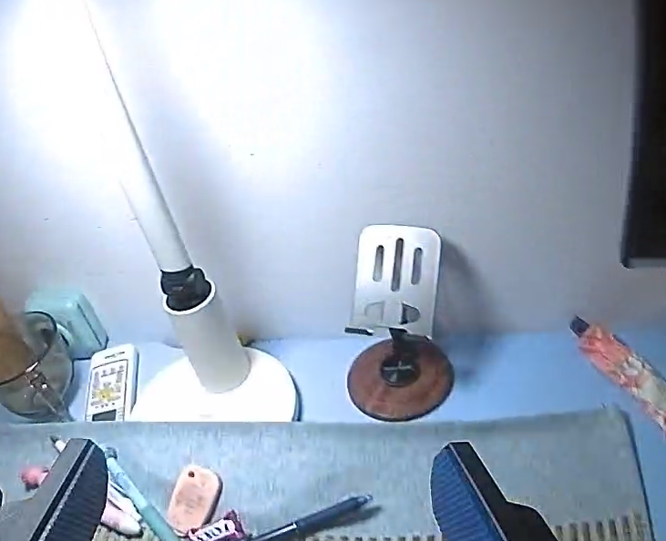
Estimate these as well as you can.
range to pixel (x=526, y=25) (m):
0.34
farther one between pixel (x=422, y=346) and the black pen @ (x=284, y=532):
pixel (x=422, y=346)
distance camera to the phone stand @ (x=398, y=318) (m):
0.44
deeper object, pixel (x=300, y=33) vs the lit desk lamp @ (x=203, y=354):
lit desk lamp @ (x=203, y=354)
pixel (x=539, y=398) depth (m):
0.44
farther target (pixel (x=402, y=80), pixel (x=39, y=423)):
pixel (x=39, y=423)
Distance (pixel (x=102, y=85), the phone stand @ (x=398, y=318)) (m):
0.28
